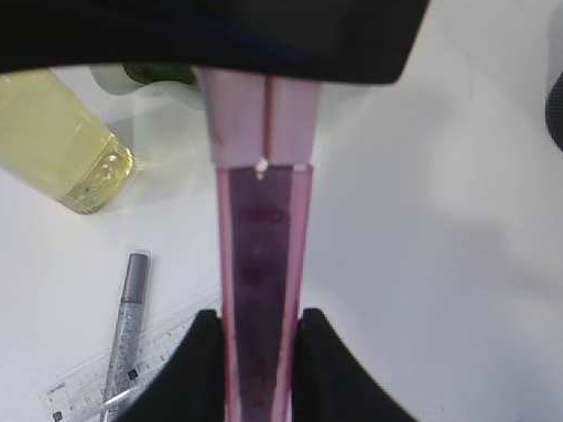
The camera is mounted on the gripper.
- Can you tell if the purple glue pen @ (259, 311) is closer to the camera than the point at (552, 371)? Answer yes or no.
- Yes
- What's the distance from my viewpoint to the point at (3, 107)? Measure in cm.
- Somewhere near 27.9 centimetres.
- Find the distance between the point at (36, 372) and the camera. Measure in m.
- Roughly 0.359 metres from the viewpoint.
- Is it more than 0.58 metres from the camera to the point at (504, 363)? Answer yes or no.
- No
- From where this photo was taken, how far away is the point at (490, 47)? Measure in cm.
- 37.8 centimetres or so.
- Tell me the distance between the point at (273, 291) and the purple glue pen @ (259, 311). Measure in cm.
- The distance is about 0.6 centimetres.
